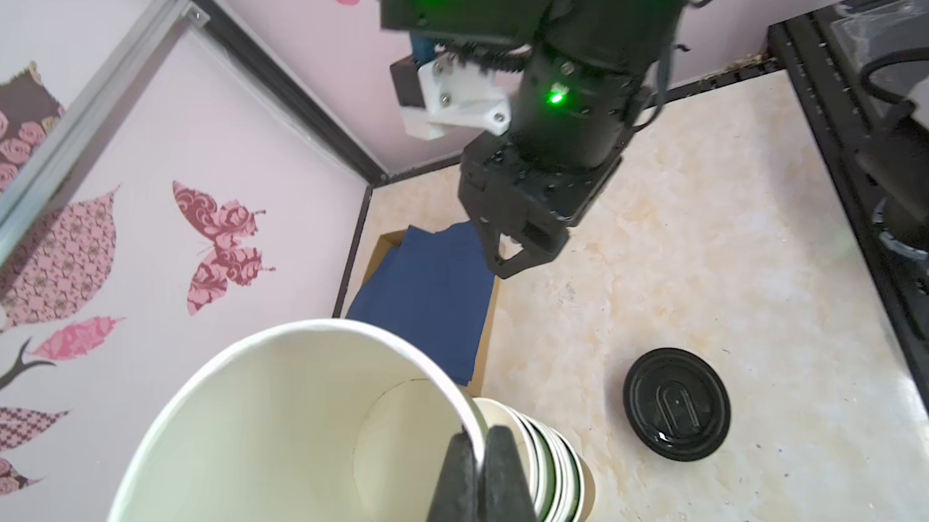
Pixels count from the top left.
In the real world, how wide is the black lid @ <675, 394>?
88 millimeters
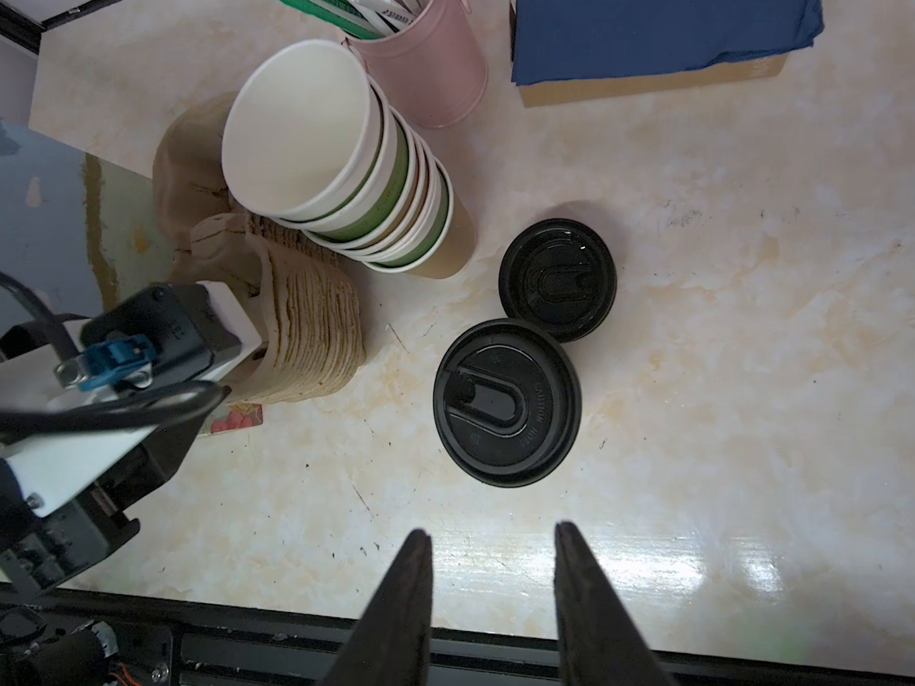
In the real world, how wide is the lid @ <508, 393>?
83 millimeters
